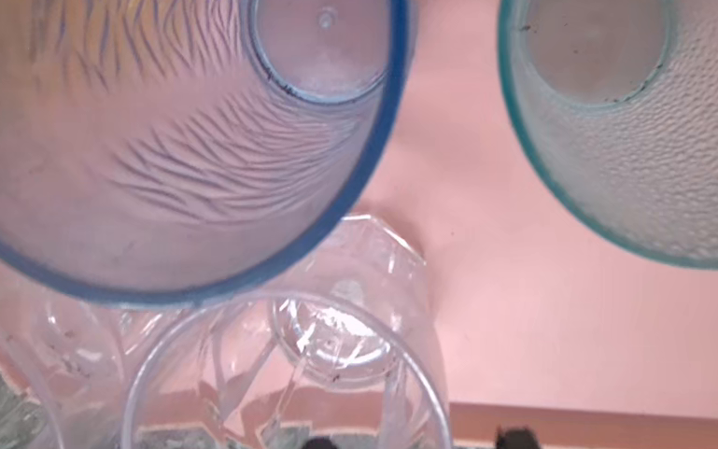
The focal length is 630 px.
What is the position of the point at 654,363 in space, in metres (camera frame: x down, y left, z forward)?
(0.048, -0.113, 0.240)

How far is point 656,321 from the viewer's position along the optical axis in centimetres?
23.5

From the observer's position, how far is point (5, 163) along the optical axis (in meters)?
0.11

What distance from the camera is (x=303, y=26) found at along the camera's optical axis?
22.5 centimetres

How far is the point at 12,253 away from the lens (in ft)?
0.34

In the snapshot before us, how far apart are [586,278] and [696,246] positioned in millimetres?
123

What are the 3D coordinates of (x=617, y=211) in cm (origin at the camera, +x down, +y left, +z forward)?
(-0.3, -5.0, 11.7)

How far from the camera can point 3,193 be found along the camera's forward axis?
11.1 centimetres

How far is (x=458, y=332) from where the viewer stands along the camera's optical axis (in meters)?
0.25

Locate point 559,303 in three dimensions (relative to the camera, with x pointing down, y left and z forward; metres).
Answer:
(0.027, -0.077, 0.239)

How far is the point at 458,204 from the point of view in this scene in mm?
235

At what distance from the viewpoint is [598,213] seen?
0.376ft

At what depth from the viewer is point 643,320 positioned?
23.6 centimetres
